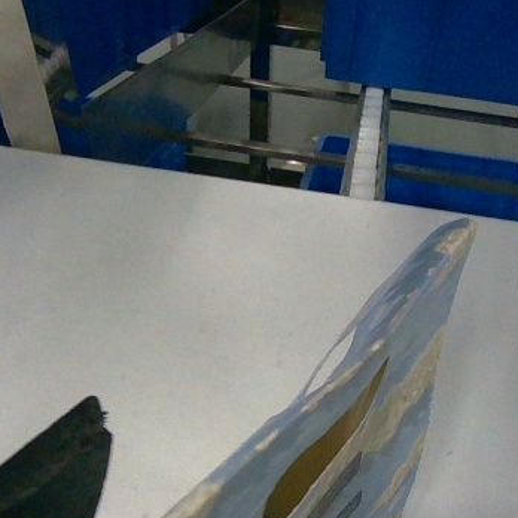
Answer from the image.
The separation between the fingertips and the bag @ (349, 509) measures 5.4 centimetres.
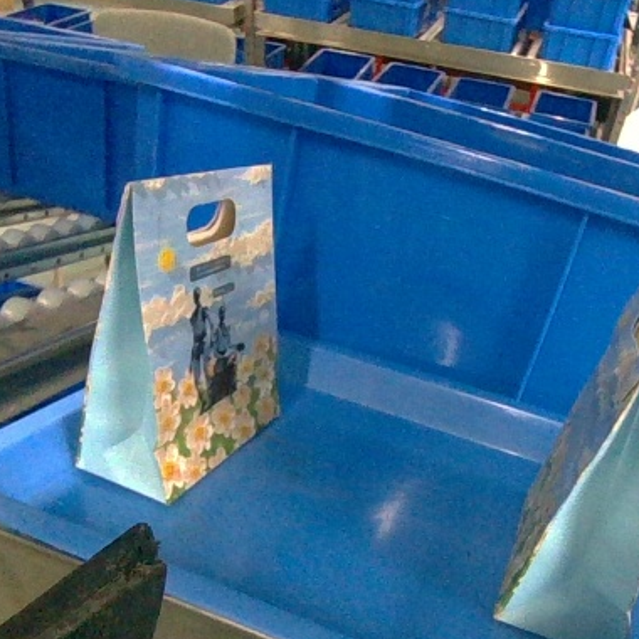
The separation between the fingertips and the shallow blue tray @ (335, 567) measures 23.0 centimetres.
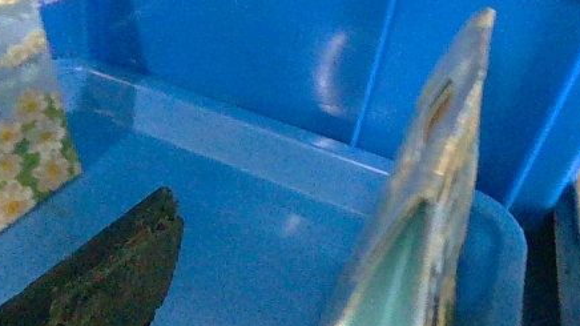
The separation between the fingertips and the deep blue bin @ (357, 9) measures 18.9 centimetres.
